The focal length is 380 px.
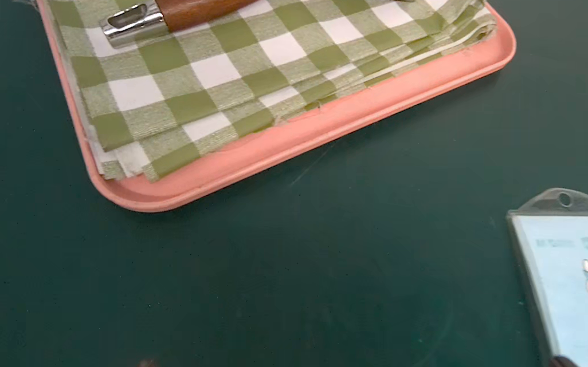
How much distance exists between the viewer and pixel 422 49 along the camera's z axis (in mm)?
268

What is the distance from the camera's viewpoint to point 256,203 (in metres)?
0.217

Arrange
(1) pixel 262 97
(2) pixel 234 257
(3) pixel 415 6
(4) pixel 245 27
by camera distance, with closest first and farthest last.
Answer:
(2) pixel 234 257, (1) pixel 262 97, (4) pixel 245 27, (3) pixel 415 6

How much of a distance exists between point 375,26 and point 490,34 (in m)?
0.091

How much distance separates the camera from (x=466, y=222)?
8.53 inches

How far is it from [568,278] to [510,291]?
0.120ft

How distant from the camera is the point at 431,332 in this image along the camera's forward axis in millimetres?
188

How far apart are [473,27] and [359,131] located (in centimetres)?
12.9

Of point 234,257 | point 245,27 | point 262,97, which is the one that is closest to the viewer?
point 234,257

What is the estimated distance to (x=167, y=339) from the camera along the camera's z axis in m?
0.186

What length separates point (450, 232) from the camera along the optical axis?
0.213 metres

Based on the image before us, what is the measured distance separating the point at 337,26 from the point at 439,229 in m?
0.154

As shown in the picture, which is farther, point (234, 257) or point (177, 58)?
point (177, 58)

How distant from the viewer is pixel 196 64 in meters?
0.241

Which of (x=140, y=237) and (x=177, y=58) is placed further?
(x=177, y=58)

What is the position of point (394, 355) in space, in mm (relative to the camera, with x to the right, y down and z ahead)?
(49, 78, 184)

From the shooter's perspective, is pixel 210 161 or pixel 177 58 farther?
pixel 177 58

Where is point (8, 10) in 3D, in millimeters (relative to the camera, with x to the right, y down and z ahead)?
(-181, -106, 275)

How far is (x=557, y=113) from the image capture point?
0.847ft

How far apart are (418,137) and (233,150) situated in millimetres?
117

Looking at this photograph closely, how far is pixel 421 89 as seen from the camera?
250 mm

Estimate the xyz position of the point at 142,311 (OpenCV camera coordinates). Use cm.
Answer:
(-6.7, 5.5, 19.1)

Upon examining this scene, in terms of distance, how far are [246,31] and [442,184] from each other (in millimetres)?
158
